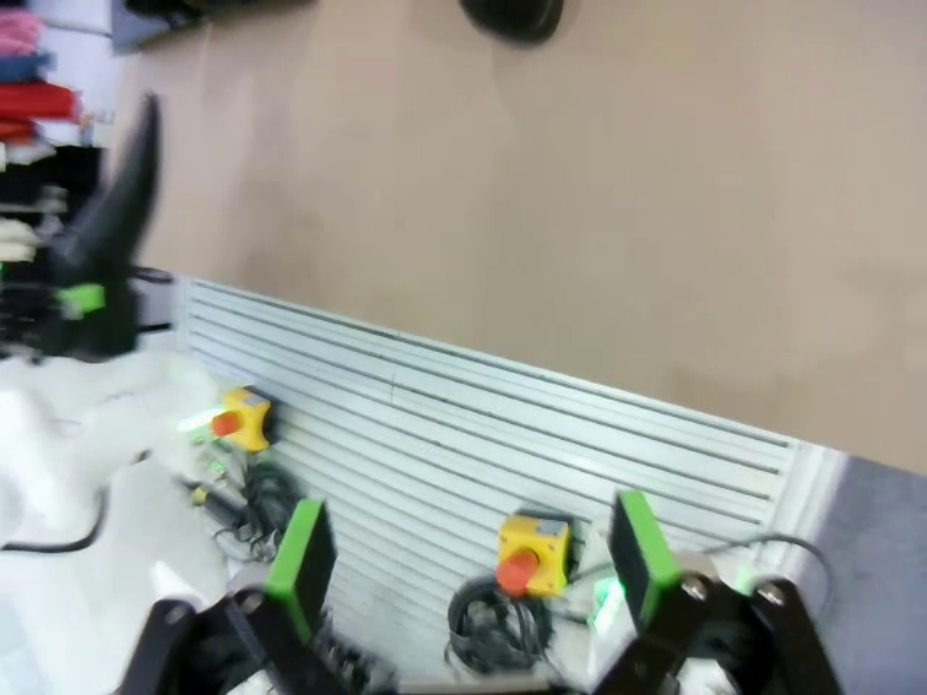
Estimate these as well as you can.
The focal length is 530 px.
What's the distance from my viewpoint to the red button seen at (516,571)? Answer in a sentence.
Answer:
Measured from the camera, the red button seen at (516,571) is 51.8 cm away.
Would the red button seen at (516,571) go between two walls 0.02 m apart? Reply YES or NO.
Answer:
NO
